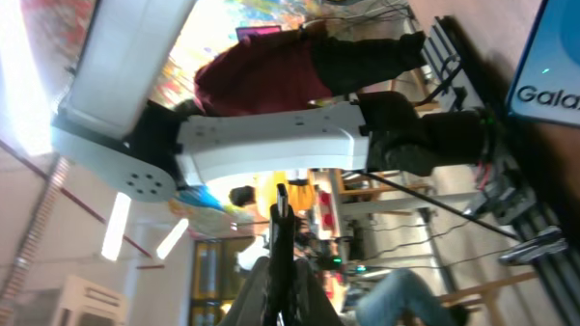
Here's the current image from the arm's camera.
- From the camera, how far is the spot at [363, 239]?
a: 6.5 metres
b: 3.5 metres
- b
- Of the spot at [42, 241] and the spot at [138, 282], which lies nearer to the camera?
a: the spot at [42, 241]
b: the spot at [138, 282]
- a
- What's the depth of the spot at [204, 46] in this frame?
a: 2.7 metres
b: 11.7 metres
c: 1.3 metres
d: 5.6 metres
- a
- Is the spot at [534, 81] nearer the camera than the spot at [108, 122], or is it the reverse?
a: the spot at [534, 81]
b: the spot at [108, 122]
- a
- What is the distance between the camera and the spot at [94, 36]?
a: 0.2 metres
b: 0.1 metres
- a
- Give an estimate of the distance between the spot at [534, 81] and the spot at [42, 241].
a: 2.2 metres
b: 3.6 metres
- b
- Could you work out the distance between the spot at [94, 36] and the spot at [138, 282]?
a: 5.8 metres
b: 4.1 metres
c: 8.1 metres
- b
